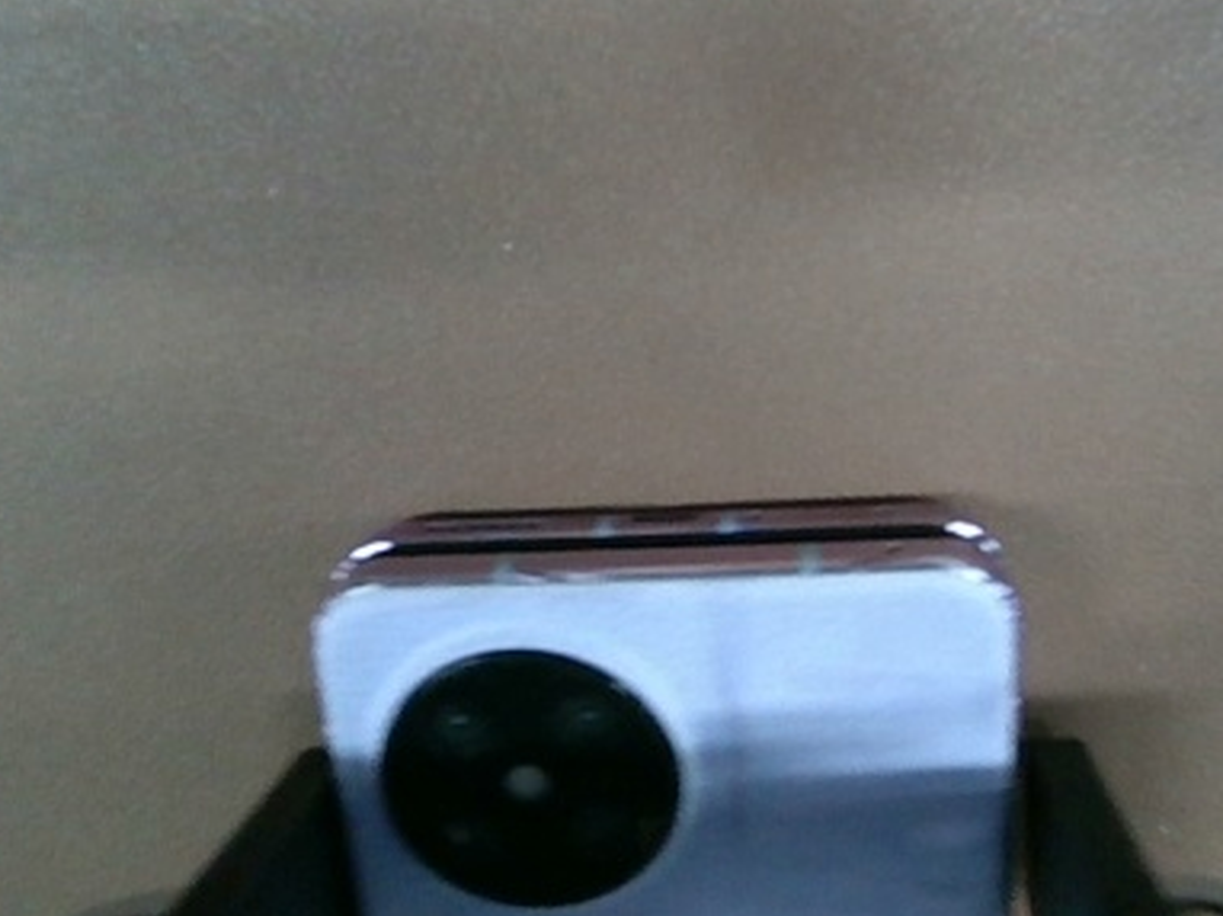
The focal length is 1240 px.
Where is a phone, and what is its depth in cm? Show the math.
Location: (677, 763)
Endpoints: (340, 792), (1010, 792)
Span in the image = 1010 - 340 = 670 px
True span: about 7.2 cm
Distance = focal length * true span / span in the image = 1240 * 7.2 / 670 = 13.3 cm
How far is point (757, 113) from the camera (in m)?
0.13
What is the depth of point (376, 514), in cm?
14.3
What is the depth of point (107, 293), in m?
0.14
